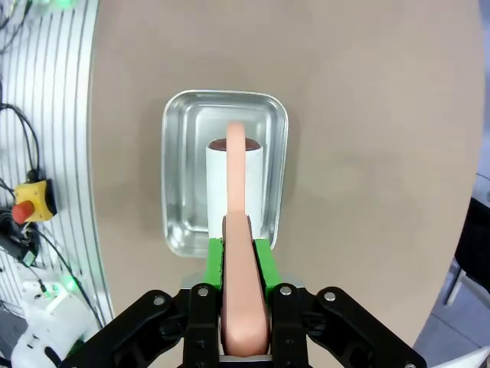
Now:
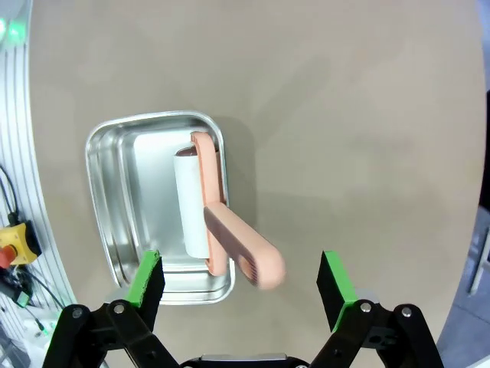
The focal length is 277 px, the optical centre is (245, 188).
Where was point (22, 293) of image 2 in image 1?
[29, 252]
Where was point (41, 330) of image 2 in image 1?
[43, 292]
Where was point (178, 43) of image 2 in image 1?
[252, 34]
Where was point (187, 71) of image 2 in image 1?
[257, 60]
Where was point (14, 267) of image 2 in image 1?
[24, 224]
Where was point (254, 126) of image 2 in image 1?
[305, 116]
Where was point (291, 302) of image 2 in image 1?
[309, 273]
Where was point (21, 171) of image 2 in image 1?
[49, 128]
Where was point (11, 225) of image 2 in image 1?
[30, 181]
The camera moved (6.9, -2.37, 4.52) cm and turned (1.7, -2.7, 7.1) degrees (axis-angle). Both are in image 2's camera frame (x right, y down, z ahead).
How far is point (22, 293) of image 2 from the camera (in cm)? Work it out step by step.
In image 1: (29, 252)
Lens distortion: too large to triangulate
Depth ~ 46.1 cm
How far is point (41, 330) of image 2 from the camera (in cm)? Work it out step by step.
In image 1: (43, 292)
Lens distortion: too large to triangulate
Depth ~ 47.9 cm
